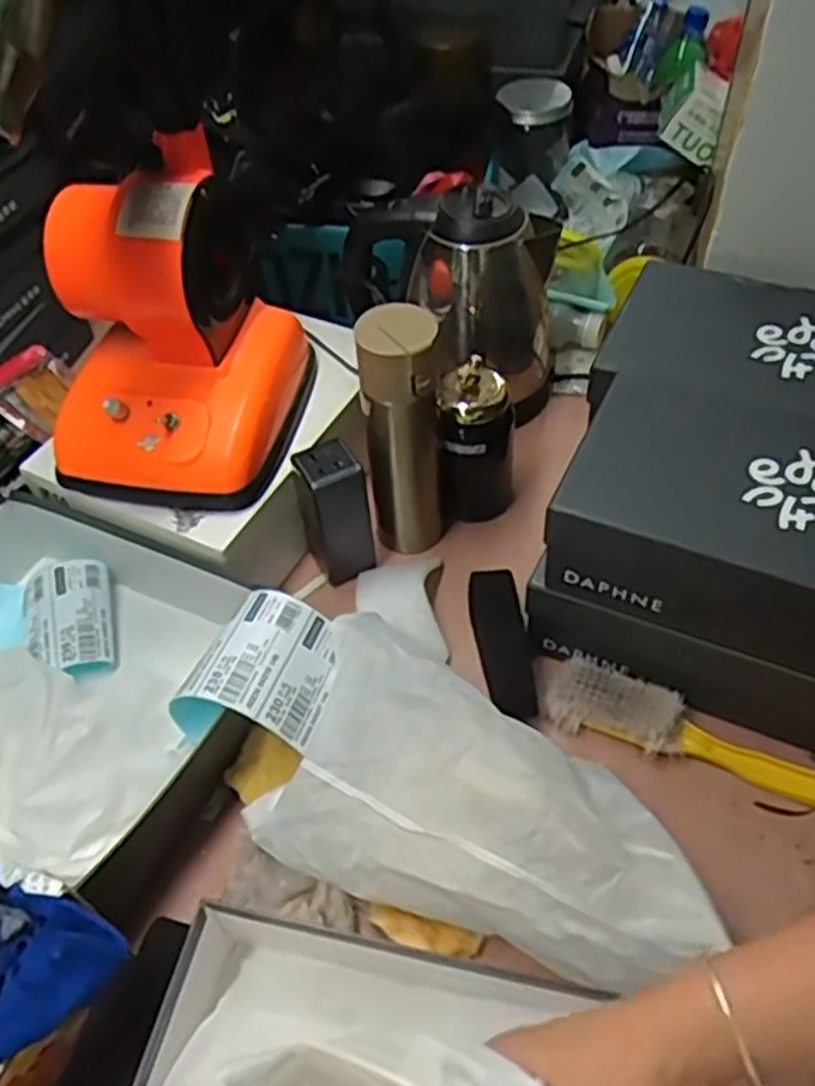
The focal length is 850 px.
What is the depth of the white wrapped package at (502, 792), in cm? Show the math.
Opposite edges: (310, 739), (728, 937)
Actual size ≈ 32.0 cm
Apparent size = √((728 − 310)² + (937 − 739)²) = 463 px
Distance from the camera = focal length × actual size / apparent size = 850 × 32.0 / 463 = 58.7 cm
